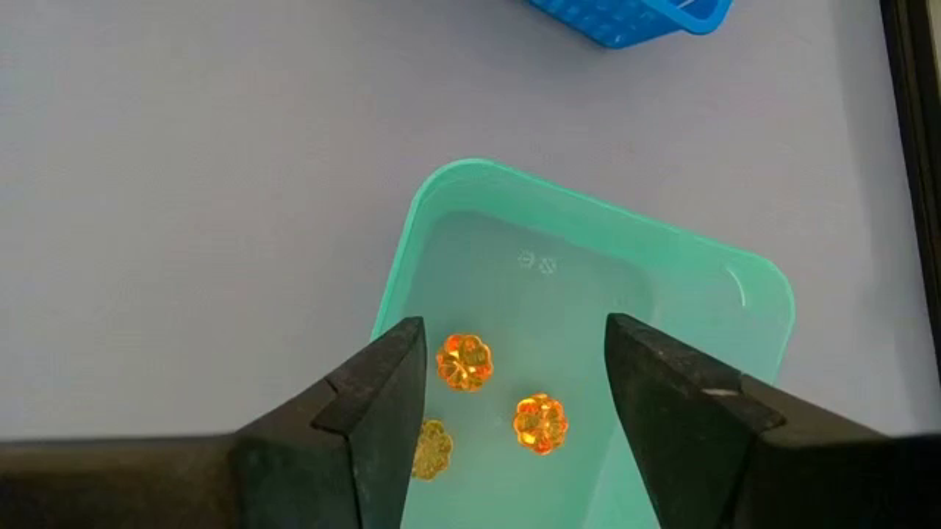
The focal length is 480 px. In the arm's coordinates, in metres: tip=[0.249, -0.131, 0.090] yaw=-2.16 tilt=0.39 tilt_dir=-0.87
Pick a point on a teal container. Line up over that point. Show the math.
Teal container: pixel (524, 257)
Going straight down, the gripper lands at: (469, 312)
Gap right in the image ≈ 0.023 m
Gap up in the image ≈ 0.024 m
Image right, in the arm's axes = (cos(yaw), sin(yaw)) = (cos(-2.16), sin(-2.16)) = (-0.556, -0.831)
Image up, in the arm's axes = (-sin(yaw), cos(yaw)) = (0.831, -0.556)
Move = gap right * image right + gap up * image up = 0.023 * (-0.556, -0.831) + 0.024 * (0.831, -0.556) = (0.007, -0.032) m
Goal = tip + move = (0.249, -0.131) + (0.007, -0.032) = (0.256, -0.163) m
Distance to move = sqrt(0.007^2 + (-0.032)^2) = 0.033 m
Already lined up (within 0.02 m)? 0.033 >= 0.02, so no
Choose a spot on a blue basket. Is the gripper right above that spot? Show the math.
Blue basket: pixel (619, 22)
Going straight down, the gripper lands at: (469, 312)
Gap right in the image ≈ 0.052 m
Gap up in the image ≈ 0.111 m
Image right, in the arm's axes = (cos(yaw), sin(yaw)) = (cos(-2.16), sin(-2.16)) = (-0.556, -0.831)
Image up, in the arm's axes = (-sin(yaw), cos(yaw)) = (0.831, -0.556)
Move = gap right * image right + gap up * image up = 0.052 * (-0.556, -0.831) + 0.111 * (0.831, -0.556) = (0.063, -0.105) m
Goal = tip + move = (0.249, -0.131) + (0.063, -0.105) = (0.312, -0.236) m
Distance to move = sqrt(0.063^2 + (-0.105)^2) = 0.122 m
Lined up (within 0.02 m)? 0.122 >= 0.02, so no
